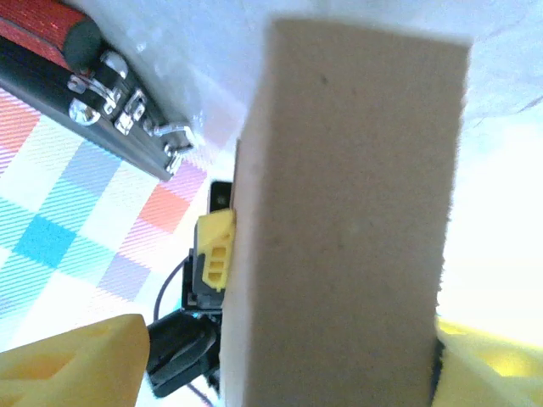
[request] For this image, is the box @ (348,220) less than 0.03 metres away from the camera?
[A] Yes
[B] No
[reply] B
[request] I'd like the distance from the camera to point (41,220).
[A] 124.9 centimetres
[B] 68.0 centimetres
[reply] B
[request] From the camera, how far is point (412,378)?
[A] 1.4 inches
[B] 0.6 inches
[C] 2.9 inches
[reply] C
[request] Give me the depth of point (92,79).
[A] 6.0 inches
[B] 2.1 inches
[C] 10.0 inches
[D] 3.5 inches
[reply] C
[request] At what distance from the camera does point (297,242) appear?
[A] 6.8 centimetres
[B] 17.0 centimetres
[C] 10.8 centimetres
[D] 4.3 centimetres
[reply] A
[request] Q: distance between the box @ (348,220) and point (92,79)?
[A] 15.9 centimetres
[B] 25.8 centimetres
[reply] B
